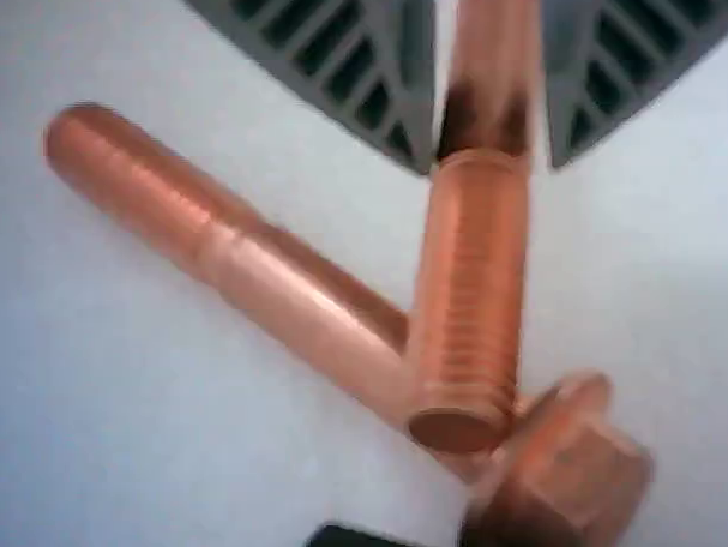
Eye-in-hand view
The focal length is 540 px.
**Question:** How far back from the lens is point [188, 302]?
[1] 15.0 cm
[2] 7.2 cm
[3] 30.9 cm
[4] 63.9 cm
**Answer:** [1] 15.0 cm

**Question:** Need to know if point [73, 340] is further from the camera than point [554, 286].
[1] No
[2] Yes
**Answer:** [2] Yes

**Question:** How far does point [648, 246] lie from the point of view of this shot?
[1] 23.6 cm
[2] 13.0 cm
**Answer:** [2] 13.0 cm

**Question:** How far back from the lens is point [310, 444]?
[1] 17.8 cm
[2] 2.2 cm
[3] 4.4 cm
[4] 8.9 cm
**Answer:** [1] 17.8 cm

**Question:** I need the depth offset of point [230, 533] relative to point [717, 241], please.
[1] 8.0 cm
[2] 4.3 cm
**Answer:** [1] 8.0 cm

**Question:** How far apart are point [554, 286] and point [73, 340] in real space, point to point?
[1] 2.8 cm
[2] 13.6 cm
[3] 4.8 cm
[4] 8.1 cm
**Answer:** [2] 13.6 cm

